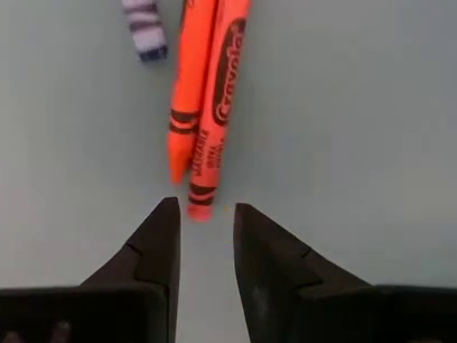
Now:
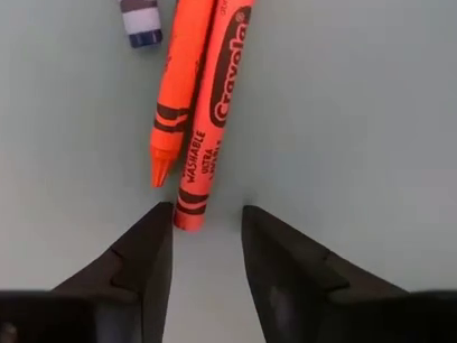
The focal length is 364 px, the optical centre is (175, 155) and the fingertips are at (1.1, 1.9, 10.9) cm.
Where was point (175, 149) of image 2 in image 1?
[189, 149]
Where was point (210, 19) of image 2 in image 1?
[210, 33]
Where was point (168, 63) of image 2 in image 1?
[179, 74]
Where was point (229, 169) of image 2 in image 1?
[233, 165]
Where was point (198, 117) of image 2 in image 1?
[203, 117]
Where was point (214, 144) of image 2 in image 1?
[218, 141]
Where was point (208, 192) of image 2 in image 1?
[215, 184]
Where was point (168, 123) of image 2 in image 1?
[183, 126]
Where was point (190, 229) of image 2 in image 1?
[199, 218]
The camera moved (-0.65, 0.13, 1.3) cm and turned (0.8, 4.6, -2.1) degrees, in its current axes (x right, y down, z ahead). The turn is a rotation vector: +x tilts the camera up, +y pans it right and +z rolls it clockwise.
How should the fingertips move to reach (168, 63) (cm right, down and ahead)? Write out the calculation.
In image 1: (179, 74)
Lens distortion: small
With the camera's turn undone = (179, 74) rotated by (-0.8, -4.6, 2.1) degrees = (153, 79)
Disparity in y = 79 - 63 = 16 px
Pixels from centre = 79 - 155 = -76 px
Depth = (focal length × move down - pixels from centre × move ahead) / disparity = (364 × 0.13 - (-76) × 1.3) / 16 = (47.32 - (-98.8)) / 16 = 146.12 / 16 = 9.1 cm
Right of the camera = (x - centre x) × depth / focal length = (168 - 175) × 9.1 / 364 = -0.2 cm
Down from the camera = (y - centre y) × depth / focal length = (63 - 155) × 9.1 / 364 = -2.3 cm
Offset = (right, down, depth) - fingertips = (-0.2, -2.3, 9.1) - (1.1, 1.9, 10.9) = (-1.3, -4.2, -1.8) cm
Between the fingers? no
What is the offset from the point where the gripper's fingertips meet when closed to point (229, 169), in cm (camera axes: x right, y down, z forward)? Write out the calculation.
In image 1: (233, 165)
Lens distortion: small
With the camera's turn undone = (233, 165) rotated by (-0.8, -4.6, 2.1) degrees = (203, 172)
Disparity in x = 203 - 229 = -26 px
Pixels from centre = 203 - 175 = 28 px
Depth = (focal length × move right - pixels from centre × move ahead) / disparity = (364 × (-0.65) - 28 × 1.3) / (-26) = (-236.6 - 36.4) / (-26) = -273 / (-26) = 10.5 cm
Right of the camera = (x - centre x) × depth / focal length = (229 - 175) × 10.5 / 364 = 1.6 cm
Down from the camera = (y - centre y) × depth / focal length = (169 - 155) × 10.5 / 364 = 0.4 cm
Offset = (right, down, depth) - fingertips = (1.6, 0.4, 10.5) - (1.1, 1.9, 10.9) = (0.5, -1.5, -0.4) cm
Between the fingers? maybe
